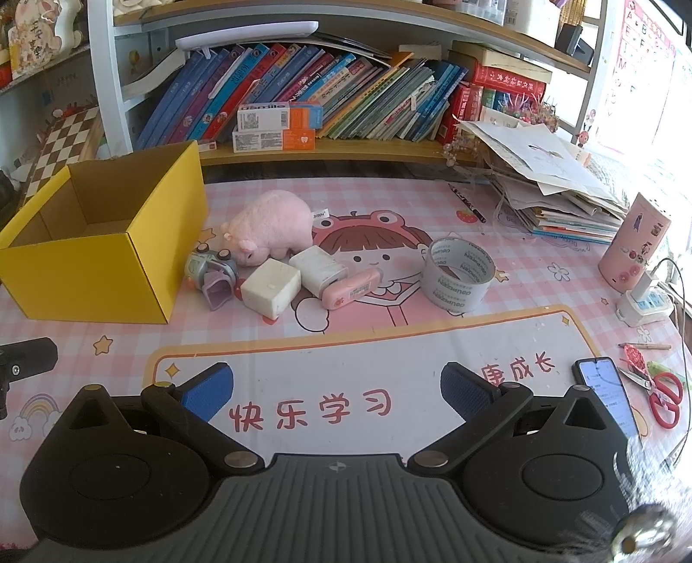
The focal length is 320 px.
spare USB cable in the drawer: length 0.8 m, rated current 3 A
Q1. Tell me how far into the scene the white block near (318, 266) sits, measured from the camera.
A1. 13.4 inches

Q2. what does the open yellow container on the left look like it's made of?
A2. Cardboard

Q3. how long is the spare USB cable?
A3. 0.8 m

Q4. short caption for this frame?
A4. Robot gripper over a cluttered study desk

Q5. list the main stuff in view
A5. A shelf of books, an open box, a pig toy, a roll of tape, a phone, scissors, a stack of papers and a black gripper on a patterned desk mat.

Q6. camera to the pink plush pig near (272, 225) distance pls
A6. 13.2 inches

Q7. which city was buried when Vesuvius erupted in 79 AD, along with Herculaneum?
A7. Pompeii was buried in that eruption.

